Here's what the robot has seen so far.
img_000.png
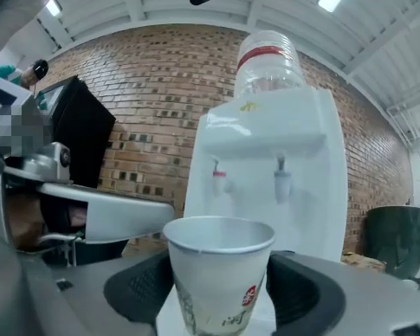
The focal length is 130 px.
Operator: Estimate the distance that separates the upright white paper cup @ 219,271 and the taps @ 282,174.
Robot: The straight-line distance between the upright white paper cup @ 219,271 and the taps @ 282,174 is 15.5 centimeters.
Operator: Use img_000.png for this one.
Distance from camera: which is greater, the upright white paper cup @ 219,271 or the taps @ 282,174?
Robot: Comparing how far the upright white paper cup @ 219,271 and the taps @ 282,174 are from the camera, the farther is the taps.
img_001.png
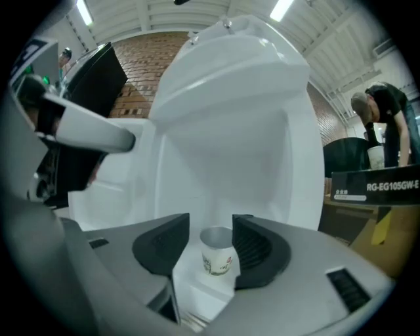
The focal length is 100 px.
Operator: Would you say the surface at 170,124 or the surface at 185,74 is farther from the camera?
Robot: Comparing the surface at 185,74 and the surface at 170,124, the more distant object is the surface at 170,124.
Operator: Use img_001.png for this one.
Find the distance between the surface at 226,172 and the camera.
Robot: The depth of the surface at 226,172 is 30.8 centimeters.
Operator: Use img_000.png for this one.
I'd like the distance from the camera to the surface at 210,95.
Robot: By my estimate, the surface at 210,95 is 84.2 centimeters from the camera.
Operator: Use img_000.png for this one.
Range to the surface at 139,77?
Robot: The surface at 139,77 is at a depth of 86.1 centimeters.
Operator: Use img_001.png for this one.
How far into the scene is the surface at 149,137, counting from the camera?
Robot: The camera depth at the surface at 149,137 is 19.8 centimeters.
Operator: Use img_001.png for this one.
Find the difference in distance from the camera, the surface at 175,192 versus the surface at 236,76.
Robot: Subtracting the depth of the surface at 236,76 from that of the surface at 175,192 gives 12.5 centimeters.
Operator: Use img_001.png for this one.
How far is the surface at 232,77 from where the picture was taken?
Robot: Along the camera's viewing axis, the surface at 232,77 is 10.7 centimeters out.
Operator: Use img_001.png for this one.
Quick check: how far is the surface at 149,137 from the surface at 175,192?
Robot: The actual distance between the surface at 149,137 and the surface at 175,192 is close to 14.1 centimeters.
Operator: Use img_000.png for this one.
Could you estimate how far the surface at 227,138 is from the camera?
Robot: The depth of the surface at 227,138 is 26.1 centimeters.
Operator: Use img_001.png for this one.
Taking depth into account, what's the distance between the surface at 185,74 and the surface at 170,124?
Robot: In the real scene, the surface at 185,74 and the surface at 170,124 are separated by 10.8 centimeters, point to point.
